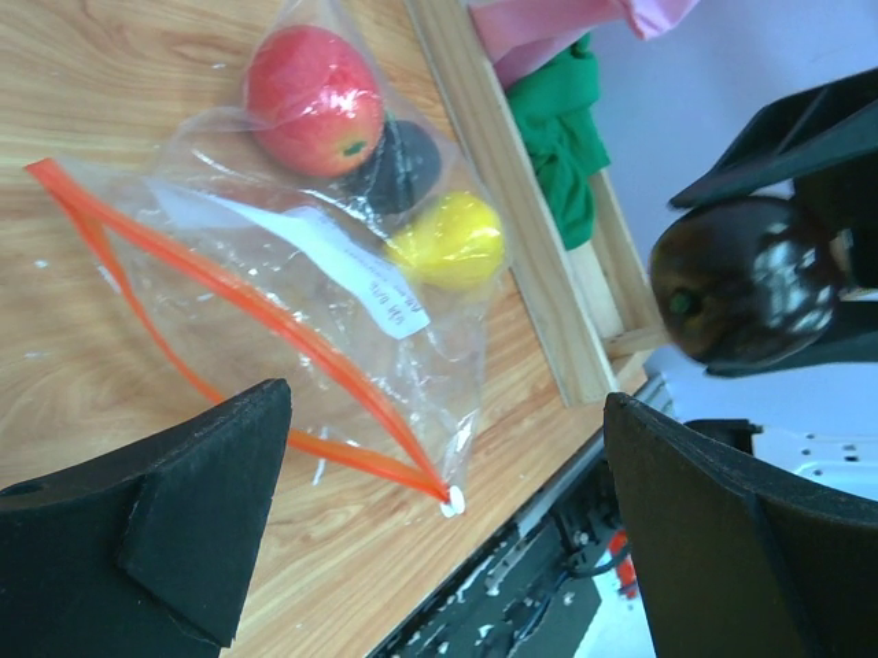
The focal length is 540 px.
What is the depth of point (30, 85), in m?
0.239
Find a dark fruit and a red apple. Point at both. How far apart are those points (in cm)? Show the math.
Dark fruit: at (745, 274), depth ~ 17.6 cm
Red apple: at (312, 89), depth ~ 27.9 cm
Gap in the image plane ~ 20.1 cm
Depth gap = 27.9 - 17.6 = 10.3 cm
Distance = sqrt(gap in the image plane**2 + depth gap**2) = sqrt(20.1**2 + 10.3**2) = 22.6 cm
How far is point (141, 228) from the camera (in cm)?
18.8
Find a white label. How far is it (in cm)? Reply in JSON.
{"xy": [373, 280], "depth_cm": 24.5}
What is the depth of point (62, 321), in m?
0.223
